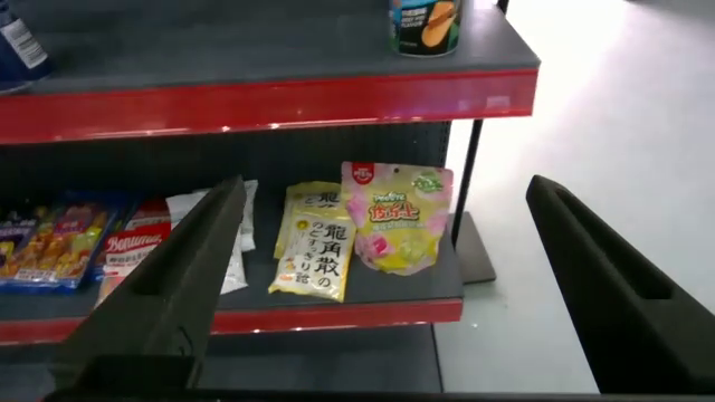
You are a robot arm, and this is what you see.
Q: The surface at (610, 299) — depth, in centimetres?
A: 8.4 centimetres.
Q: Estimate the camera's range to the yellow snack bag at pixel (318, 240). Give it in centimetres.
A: 68.0 centimetres.
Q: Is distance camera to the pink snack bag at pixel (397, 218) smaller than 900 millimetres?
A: Yes.
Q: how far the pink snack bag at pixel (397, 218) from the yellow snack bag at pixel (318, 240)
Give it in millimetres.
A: 172 millimetres.
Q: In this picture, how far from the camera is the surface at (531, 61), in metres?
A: 0.304 metres.
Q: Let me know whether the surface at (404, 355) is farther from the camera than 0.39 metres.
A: Yes.
